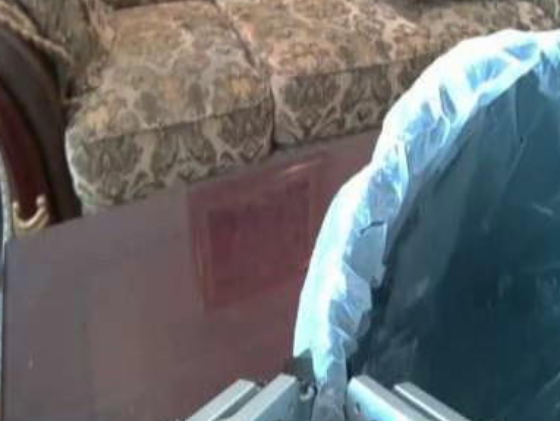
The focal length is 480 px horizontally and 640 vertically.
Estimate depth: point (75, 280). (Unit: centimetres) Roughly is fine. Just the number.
71
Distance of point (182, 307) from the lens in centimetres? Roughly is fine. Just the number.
67
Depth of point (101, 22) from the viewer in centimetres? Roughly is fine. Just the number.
132
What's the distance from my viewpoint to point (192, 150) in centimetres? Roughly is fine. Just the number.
122
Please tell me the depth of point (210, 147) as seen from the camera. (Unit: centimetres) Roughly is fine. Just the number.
124
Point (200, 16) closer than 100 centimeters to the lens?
no
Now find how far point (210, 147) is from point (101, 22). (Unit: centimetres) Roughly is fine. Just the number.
41
